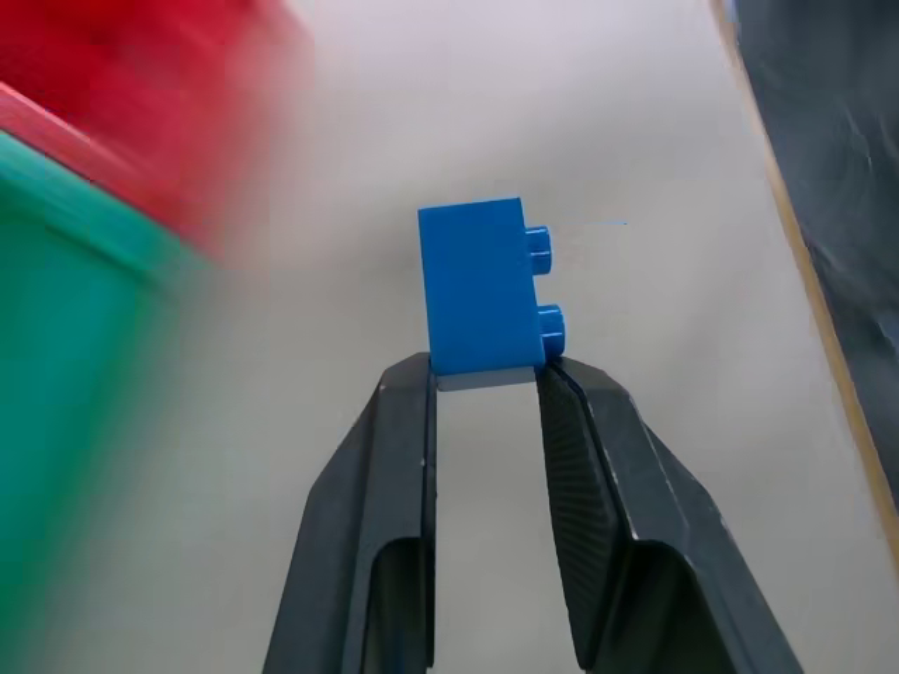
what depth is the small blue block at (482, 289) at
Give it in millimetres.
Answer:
approx. 94 mm
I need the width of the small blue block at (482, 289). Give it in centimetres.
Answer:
approx. 1.9 cm
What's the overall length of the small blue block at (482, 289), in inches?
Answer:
approx. 1.3 in
